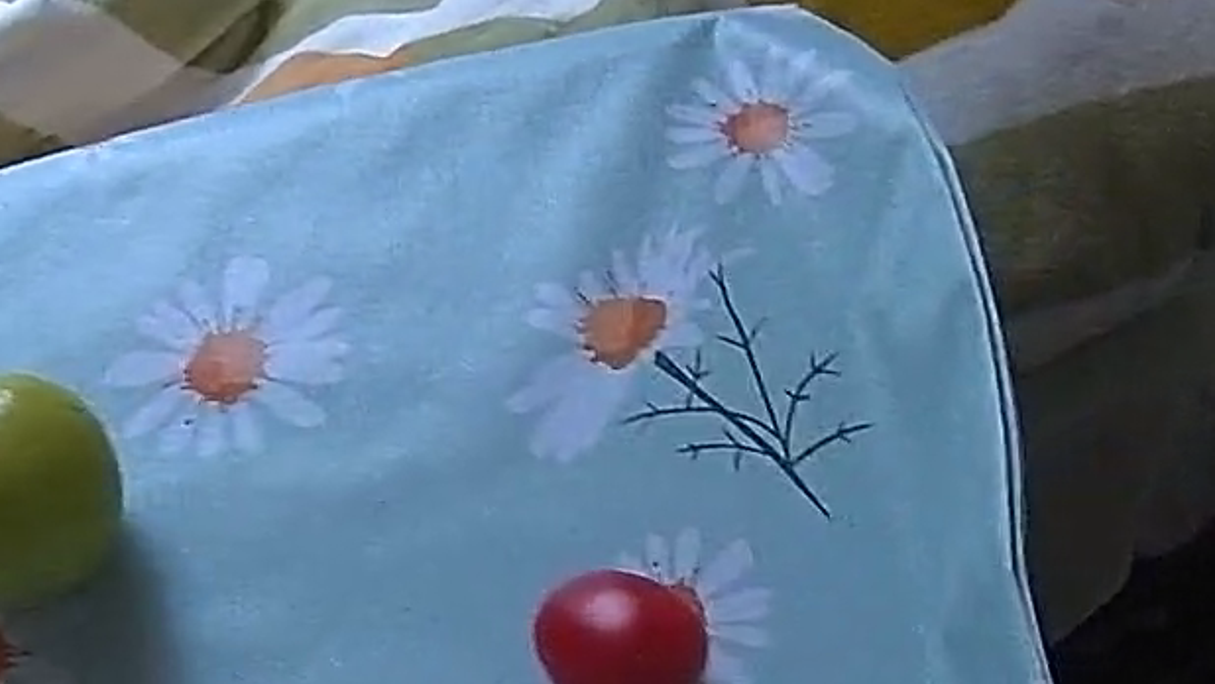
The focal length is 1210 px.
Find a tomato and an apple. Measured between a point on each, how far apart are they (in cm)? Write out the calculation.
Tomato: at (624, 643), depth ≈ 22.5 cm
Apple: at (10, 488), depth ≈ 23.9 cm
Difference across the image ≈ 12.9 cm
Depth difference = 23.9 − 22.5 = 1.4 cm
Distance = √(difference across the image² + depth difference²) = √(12.9² + 1.4²) = 13.0 cm
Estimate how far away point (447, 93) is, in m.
0.341
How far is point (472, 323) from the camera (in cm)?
29.6
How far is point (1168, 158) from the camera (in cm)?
42.5
